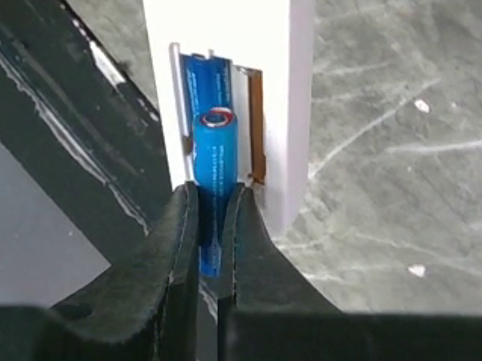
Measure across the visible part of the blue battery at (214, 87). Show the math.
True size ≈ 1.1 cm
Endpoints: (185, 90), (231, 86)
Apparent size = √((231 - 185)² + (90 - 86)²) = 46 px
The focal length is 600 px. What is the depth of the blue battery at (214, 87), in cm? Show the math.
Distance from the camera = focal length · true size / apparent size = 600 · 1.1 / 46 = 14.3 cm
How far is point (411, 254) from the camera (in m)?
0.349
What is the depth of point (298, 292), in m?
0.082
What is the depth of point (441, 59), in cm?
29.3
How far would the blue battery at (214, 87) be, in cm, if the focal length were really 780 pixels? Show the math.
Distance from the camera = focal length · true size / apparent size = 780 · 1.1 / 46 = 18.7 cm
